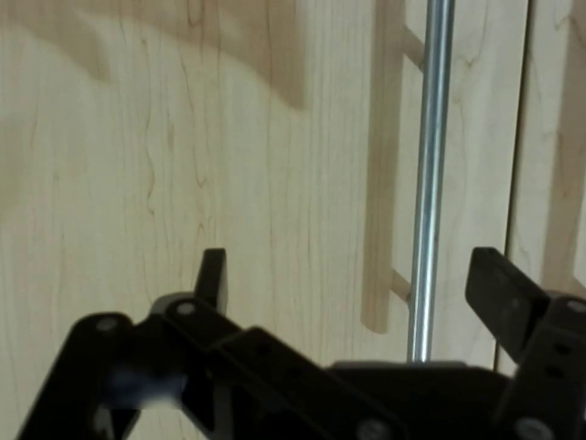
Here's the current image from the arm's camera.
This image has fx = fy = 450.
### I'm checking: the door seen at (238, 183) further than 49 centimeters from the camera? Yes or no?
No

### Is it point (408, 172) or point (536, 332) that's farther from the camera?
Point (408, 172)

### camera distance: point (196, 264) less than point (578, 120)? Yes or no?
No

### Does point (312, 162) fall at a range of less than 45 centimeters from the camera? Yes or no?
Yes

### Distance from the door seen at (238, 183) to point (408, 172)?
About 9.6 centimeters

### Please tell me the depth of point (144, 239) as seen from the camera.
About 27.7 centimeters

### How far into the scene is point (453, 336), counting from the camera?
About 26.0 centimeters

